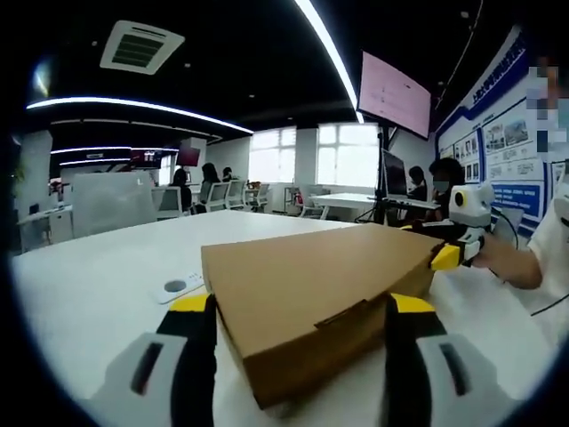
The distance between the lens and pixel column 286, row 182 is 5.11 meters.
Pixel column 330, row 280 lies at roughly 0.13 meters from the camera.
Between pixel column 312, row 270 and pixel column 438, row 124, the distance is 4.97 meters.
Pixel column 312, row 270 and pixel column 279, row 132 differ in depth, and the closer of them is pixel column 312, row 270.
